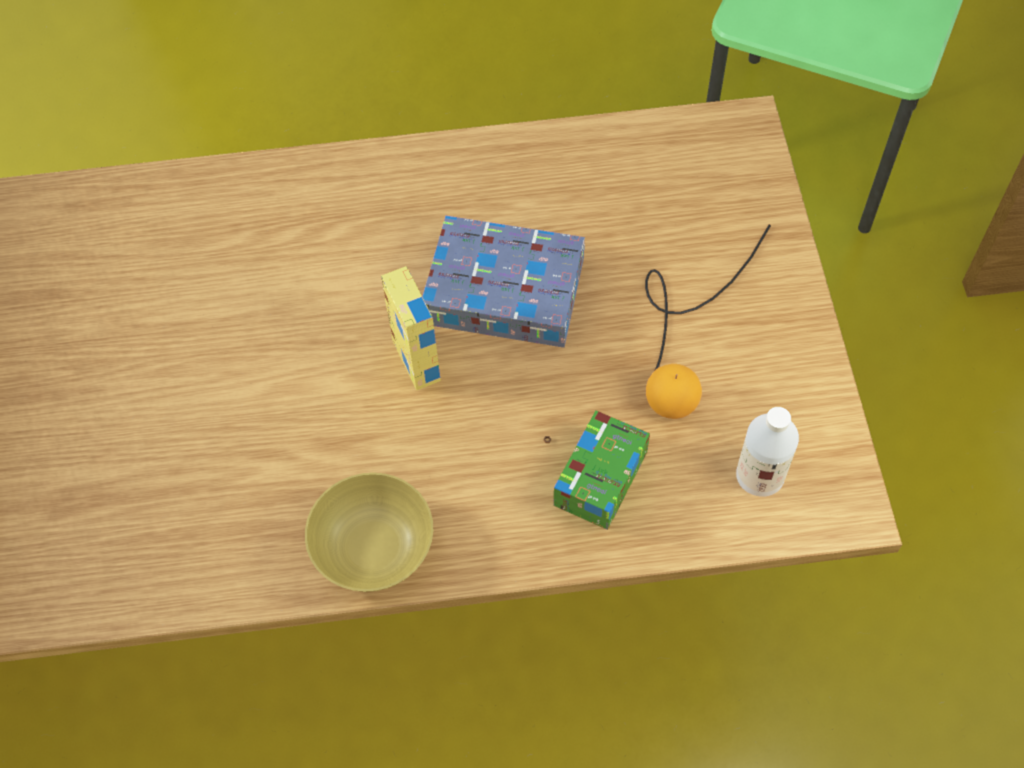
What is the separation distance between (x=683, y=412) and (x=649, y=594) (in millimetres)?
752

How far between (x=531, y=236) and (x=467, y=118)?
1.190m

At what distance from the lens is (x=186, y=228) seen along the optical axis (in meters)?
2.123

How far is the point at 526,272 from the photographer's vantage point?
1999mm

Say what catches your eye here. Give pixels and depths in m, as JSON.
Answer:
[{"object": "box", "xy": [504, 280], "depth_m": 1.993}]

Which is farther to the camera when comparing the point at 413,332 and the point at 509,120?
the point at 509,120

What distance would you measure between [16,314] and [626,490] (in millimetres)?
963

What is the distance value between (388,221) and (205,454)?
1.558ft

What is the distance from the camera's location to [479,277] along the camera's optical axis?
6.549ft

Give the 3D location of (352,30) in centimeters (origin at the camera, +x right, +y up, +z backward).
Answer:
(-38.9, 86.3, -329.0)

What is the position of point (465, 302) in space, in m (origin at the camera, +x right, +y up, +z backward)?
(-0.068, 0.119, -1.975)

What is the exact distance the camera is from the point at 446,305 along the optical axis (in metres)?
1.973

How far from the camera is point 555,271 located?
199.9 centimetres

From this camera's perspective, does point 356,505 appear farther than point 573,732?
No

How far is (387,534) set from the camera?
185.2 centimetres

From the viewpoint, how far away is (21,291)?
2.069 m

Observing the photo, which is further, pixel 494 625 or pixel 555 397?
pixel 494 625

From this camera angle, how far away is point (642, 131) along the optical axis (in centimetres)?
220.3
